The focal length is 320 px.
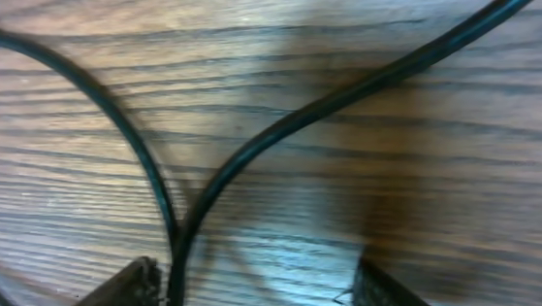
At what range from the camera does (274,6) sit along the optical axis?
85mm

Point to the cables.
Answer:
[322, 109]

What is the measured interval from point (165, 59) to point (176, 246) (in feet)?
0.208

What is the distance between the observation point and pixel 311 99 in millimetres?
89

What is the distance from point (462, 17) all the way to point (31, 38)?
13.2cm

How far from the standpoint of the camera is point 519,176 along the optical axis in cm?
8.1

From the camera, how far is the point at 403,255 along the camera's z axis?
94 mm

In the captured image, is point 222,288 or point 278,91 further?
point 222,288

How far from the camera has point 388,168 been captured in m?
0.088

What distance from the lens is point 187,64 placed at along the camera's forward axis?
0.095 meters

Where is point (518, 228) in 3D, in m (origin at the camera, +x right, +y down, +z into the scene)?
(0.066, 0.020, 0.084)

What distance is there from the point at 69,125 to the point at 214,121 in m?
0.058

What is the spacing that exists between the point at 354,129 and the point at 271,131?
24mm

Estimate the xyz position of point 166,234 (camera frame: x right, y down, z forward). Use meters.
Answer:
(-0.038, 0.030, 0.113)

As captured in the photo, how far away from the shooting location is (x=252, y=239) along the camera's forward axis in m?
0.105

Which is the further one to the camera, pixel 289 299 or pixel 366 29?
pixel 289 299

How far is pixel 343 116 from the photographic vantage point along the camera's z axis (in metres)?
0.088
